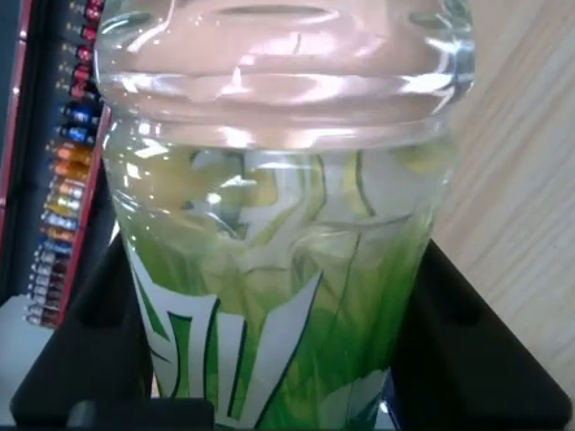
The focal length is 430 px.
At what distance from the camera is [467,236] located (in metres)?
0.25

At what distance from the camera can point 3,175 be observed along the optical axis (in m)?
1.72

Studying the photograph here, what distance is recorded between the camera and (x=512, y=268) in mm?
216

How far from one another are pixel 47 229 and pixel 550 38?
2001mm

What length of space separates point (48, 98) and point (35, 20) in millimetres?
292

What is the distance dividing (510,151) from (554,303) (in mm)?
82

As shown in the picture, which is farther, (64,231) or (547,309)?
(64,231)

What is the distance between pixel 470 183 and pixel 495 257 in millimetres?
49

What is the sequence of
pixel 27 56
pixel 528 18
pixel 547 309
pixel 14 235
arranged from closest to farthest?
pixel 547 309
pixel 528 18
pixel 27 56
pixel 14 235

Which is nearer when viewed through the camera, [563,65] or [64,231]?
[563,65]

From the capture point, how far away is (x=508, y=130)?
241mm

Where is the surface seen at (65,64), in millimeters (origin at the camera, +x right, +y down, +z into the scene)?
(-876, -599, 1581)

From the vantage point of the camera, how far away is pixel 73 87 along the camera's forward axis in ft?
5.27

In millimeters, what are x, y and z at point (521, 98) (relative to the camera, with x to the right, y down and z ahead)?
(121, -62, 239)

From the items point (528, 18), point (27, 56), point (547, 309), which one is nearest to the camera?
point (547, 309)

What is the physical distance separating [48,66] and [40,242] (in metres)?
0.79

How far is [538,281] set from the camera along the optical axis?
8.01 inches

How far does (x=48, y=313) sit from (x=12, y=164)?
2.548 ft

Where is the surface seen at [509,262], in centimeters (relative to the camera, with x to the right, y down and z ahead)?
(10.5, 2.3, 21.9)

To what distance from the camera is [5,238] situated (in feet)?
6.05

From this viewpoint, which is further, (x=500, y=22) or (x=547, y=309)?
(x=500, y=22)

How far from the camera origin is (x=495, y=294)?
22.1 centimetres

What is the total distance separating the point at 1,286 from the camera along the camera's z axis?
1944 mm
